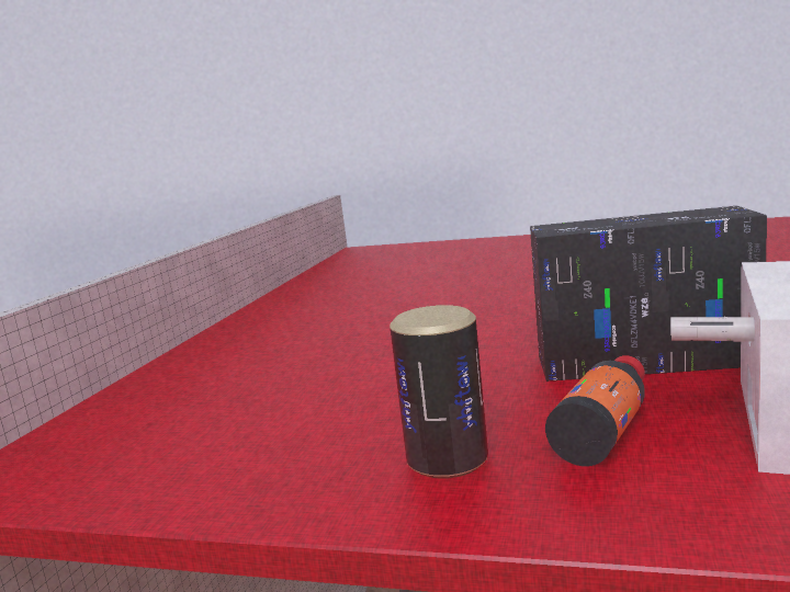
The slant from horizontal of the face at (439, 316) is 0 deg.
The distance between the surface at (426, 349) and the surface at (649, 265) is 27.3 cm.
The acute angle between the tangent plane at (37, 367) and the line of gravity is 0 deg.
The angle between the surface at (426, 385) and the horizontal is 90 deg.
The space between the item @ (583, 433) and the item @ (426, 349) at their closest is 4.6 cm.
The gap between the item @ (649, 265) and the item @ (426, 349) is 14.5 cm.
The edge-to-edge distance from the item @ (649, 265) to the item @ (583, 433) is 4.4 cm.
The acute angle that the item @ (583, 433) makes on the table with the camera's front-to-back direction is 35 deg.
